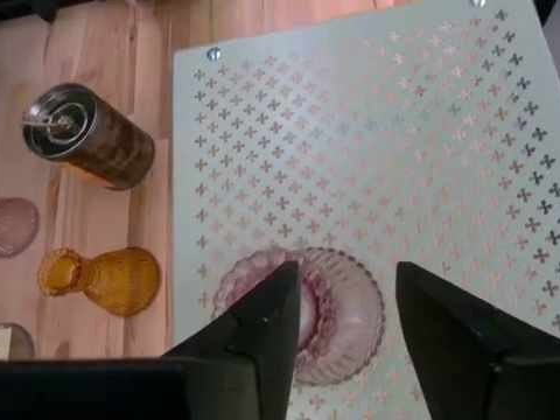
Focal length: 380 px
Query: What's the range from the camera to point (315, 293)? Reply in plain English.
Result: The depth at point (315, 293) is 194 millimeters.
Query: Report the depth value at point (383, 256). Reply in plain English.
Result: The estimated depth of point (383, 256) from the camera is 192 millimeters.
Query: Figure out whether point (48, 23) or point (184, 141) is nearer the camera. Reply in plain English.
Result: Of point (184, 141) and point (48, 23), the lower depth value goes to point (184, 141).
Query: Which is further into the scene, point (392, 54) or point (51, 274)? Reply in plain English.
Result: For point (392, 54) versus point (51, 274), the deeper object is point (51, 274).
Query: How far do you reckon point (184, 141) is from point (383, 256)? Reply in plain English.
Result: The distance separating point (184, 141) and point (383, 256) is roughly 140 millimeters.
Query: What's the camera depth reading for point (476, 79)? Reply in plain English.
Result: Measured from the camera, point (476, 79) is 205 millimeters away.
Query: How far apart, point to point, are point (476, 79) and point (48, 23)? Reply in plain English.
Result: Point (476, 79) and point (48, 23) are 559 millimeters apart.
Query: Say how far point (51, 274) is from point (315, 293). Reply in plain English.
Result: Going straight from point (51, 274) to point (315, 293) covers 231 millimeters.
